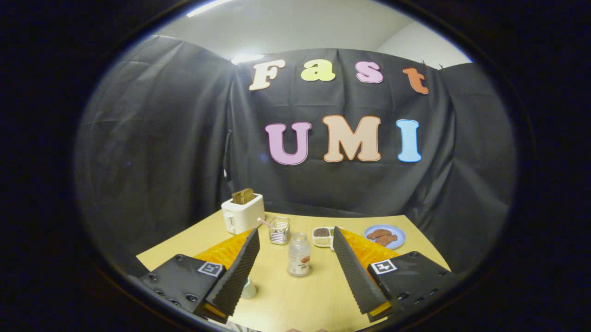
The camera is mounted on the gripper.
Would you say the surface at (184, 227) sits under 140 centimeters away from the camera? yep
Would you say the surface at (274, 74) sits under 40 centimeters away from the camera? nope
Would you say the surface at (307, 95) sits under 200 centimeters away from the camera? yep
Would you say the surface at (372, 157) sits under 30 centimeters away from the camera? nope
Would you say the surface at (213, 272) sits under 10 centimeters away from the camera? yep
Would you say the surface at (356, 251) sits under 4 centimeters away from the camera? nope
